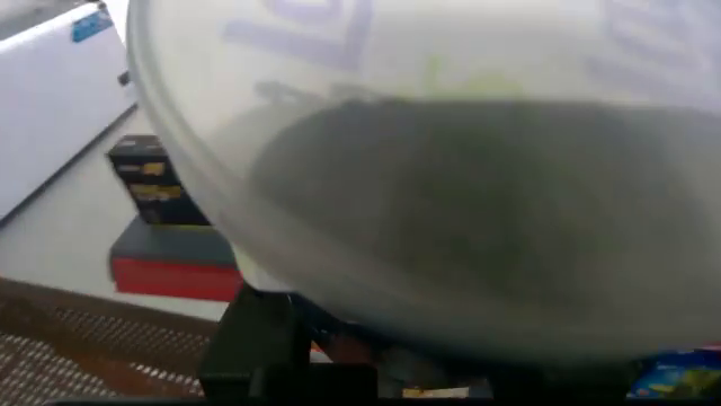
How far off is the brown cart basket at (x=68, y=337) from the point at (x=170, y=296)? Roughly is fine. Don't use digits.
five inches
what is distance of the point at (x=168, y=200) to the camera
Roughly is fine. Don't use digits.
fifteen inches
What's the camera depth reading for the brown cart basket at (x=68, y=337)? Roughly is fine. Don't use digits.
sixteen inches
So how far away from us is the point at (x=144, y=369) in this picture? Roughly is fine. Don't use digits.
sixteen inches
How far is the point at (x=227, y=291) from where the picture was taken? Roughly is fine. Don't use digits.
sixteen inches
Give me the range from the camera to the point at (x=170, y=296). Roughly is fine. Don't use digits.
sixteen inches
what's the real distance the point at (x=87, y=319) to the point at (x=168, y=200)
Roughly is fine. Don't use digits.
six inches
